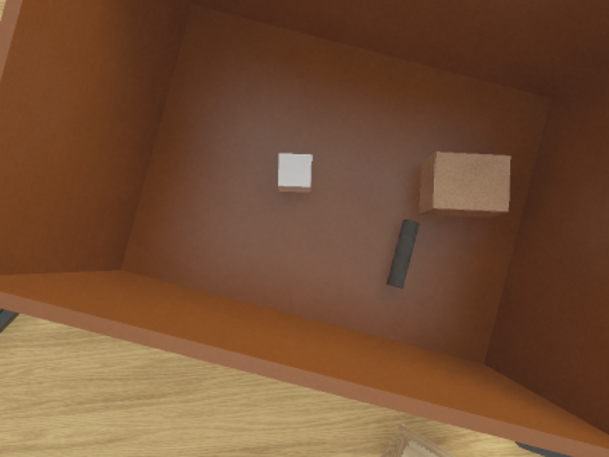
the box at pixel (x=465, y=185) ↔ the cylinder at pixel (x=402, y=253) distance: 8.6 cm.
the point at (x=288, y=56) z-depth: 46.2 cm.
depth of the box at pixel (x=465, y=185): 40.1 cm.
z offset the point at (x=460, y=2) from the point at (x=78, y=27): 6.3 cm.
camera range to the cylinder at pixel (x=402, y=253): 42.9 cm.
